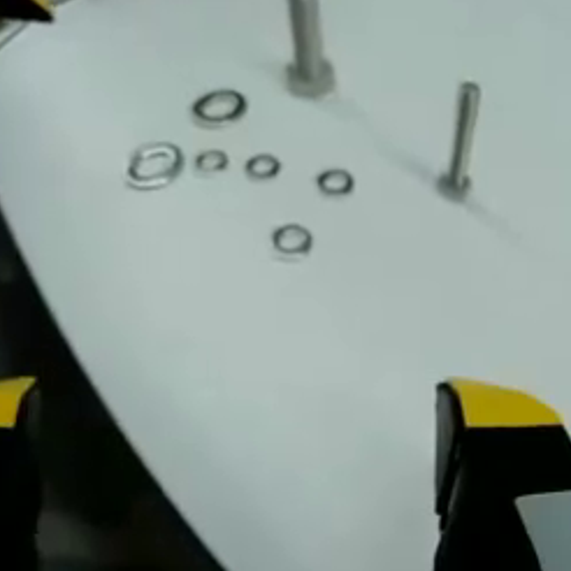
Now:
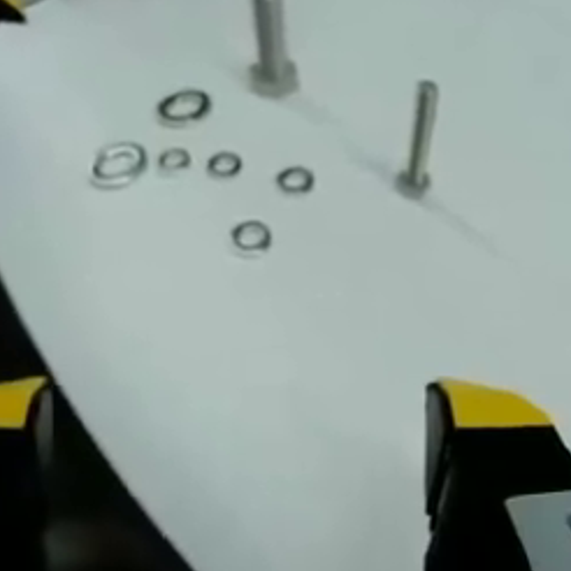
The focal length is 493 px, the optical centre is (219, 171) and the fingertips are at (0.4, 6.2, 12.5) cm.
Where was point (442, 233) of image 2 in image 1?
[480, 235]
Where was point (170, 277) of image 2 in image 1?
[208, 279]
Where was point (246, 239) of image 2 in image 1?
[286, 242]
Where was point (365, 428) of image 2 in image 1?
[395, 429]
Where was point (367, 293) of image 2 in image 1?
[407, 296]
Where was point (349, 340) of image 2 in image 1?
[387, 342]
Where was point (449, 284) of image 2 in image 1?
[487, 286]
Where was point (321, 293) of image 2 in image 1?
[361, 296]
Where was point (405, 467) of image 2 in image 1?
[419, 466]
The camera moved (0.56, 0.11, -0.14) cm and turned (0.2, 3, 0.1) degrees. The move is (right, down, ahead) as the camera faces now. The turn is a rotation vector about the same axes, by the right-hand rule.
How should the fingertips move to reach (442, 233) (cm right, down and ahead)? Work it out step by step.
In image 1: (480, 235)
Lens distortion: too large to triangulate
Depth by eye ≈ 21.3 cm
Right of the camera ≈ 10.4 cm
Down from the camera ≈ 2.9 cm
Offset = (right, down, depth) - fingertips = (10.4, 2.9, 21.3) - (0.4, 6.2, 12.5) = (10.0, -3.3, 8.8) cm
Between the fingers? no
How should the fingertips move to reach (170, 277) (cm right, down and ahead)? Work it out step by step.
In image 1: (208, 279)
Lens distortion: too large to triangulate
Depth by eye ≈ 21.9 cm
Right of the camera = (x - centre x) · depth / focal length = (170 - 219) · 21.9 / 493 = -2.2 cm
Down from the camera = (y - centre y) · depth / focal length = (277 - 171) · 21.9 / 493 = 4.7 cm
Offset = (right, down, depth) - fingertips = (-2.2, 4.7, 21.9) - (0.4, 6.2, 12.5) = (-2.6, -1.5, 9.4) cm
Between the fingers? no
